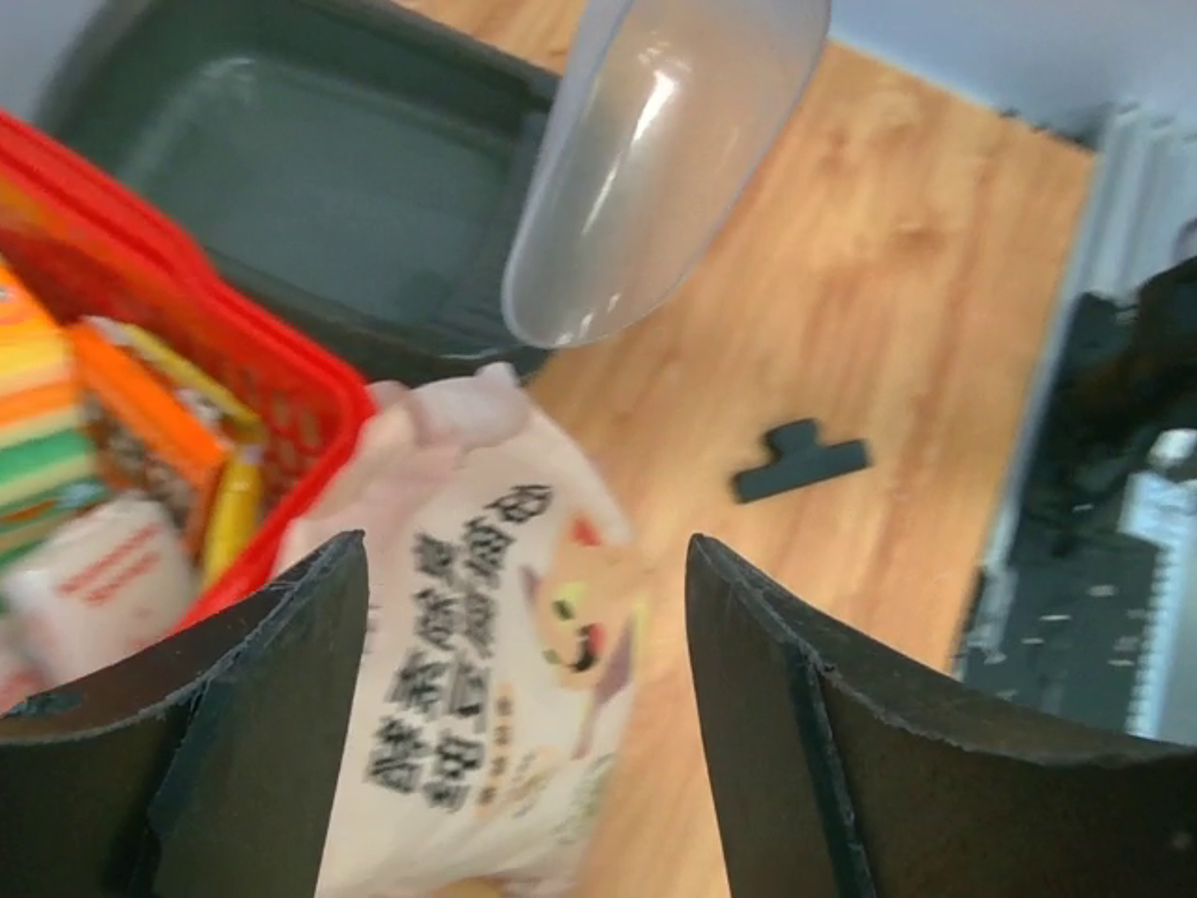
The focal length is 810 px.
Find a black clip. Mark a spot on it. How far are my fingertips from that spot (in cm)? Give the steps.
Where the fingertips would meet: at (524, 552), depth ≈ 14.9 cm
Black clip: at (812, 463), depth ≈ 54.9 cm
Forward = object depth − fingertip depth = 54.9 − 14.9 = 40.0 cm
Right of the fingertips ≈ 19.2 cm
Down from the fingertips ≈ -1.3 cm
Total distance = √(forward² + right² + down²) = √(40.0² + 19.2² + (-1.3)²) = 44.4 cm
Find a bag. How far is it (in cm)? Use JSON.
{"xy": [492, 696], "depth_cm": 33.5}
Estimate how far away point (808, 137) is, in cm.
65.9
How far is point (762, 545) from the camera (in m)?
0.537
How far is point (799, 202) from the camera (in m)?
0.635
